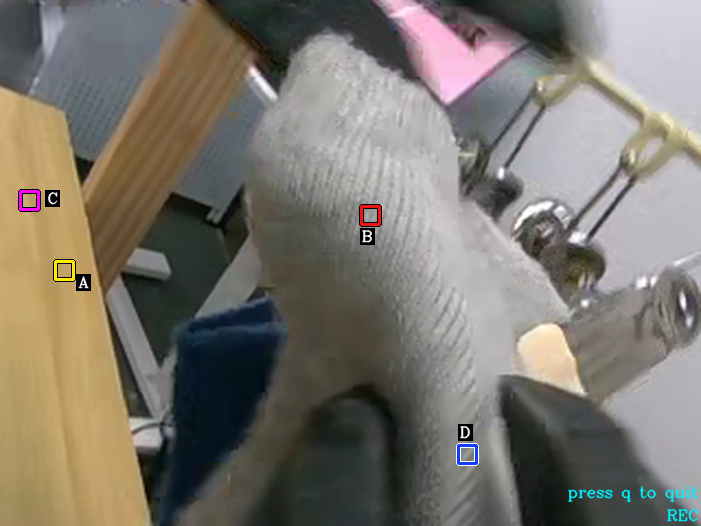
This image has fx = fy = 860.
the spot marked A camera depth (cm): 46
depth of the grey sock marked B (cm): 10
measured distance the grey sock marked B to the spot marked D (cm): 3
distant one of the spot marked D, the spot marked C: spot marked C
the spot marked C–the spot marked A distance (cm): 5
